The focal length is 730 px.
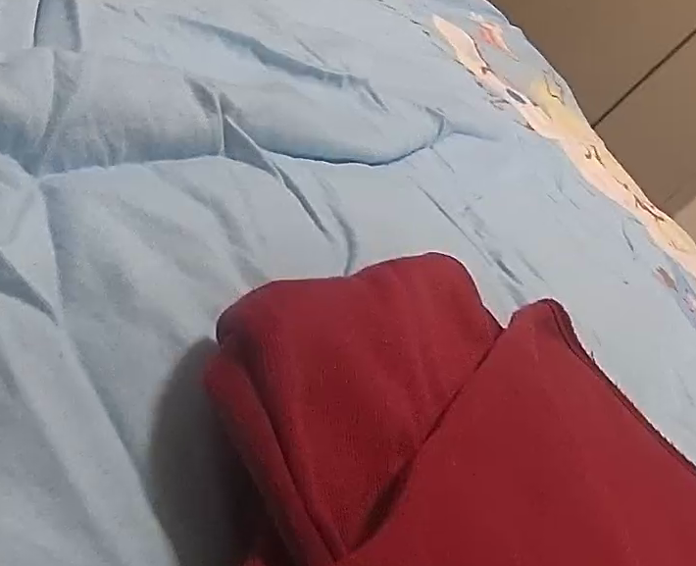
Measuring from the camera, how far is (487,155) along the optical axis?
0.558m

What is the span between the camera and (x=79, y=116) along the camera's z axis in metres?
0.184

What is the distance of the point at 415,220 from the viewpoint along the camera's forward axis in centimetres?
33.1

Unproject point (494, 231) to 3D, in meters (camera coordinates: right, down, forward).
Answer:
(0.082, -0.030, 0.416)

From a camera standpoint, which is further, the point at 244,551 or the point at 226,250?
the point at 226,250

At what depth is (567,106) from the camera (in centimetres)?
159.9

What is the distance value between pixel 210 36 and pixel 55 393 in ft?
0.691

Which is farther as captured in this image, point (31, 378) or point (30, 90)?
point (30, 90)

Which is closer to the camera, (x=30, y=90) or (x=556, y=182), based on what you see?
(x=30, y=90)

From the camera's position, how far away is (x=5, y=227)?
5.90 inches

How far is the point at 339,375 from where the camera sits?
0.161 m

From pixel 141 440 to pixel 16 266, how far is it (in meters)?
0.046

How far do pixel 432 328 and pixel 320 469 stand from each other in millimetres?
94

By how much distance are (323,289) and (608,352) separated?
274 mm

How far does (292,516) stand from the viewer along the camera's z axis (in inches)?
4.91

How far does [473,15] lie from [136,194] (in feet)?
4.709

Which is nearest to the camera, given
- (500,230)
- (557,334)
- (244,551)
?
(244,551)

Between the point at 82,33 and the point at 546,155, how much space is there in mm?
674

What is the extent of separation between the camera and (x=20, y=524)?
111 millimetres

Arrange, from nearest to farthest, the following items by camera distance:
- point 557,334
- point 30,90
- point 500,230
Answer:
point 30,90 → point 557,334 → point 500,230

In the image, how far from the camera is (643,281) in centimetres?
66.1

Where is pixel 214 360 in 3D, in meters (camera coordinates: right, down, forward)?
(-0.028, 0.015, 0.151)

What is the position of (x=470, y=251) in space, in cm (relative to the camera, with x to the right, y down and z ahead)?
(5.8, -1.6, 35.5)
